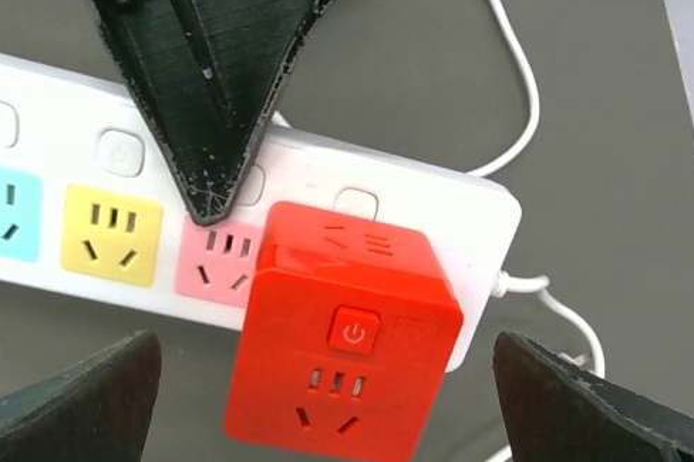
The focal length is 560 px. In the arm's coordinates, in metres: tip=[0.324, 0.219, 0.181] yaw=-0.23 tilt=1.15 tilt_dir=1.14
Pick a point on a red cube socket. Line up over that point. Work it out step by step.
Red cube socket: at (354, 317)
Going straight down, the gripper lands at: (322, 349)
Error right in the image ≈ 0.005 m
Error up in the image ≈ 0.007 m
Image right, in the arm's axes = (cos(yaw), sin(yaw)) = (cos(-0.23), sin(-0.23)) = (0.974, -0.228)
Image up, in the arm's axes = (-sin(yaw), cos(yaw)) = (0.228, 0.974)
Move = error right * image right + error up * image up = 0.005 * (0.974, -0.228) + 0.007 * (0.228, 0.974) = (0.006, 0.006) m
Goal = tip + move = (0.324, 0.219) + (0.006, 0.006) = (0.330, 0.225) m
Length of the move = sqrt(0.006^2 + 0.006^2) = 0.008 m
Lined up before moving (within 0.02 m)? 0.008 < 0.02, so yes
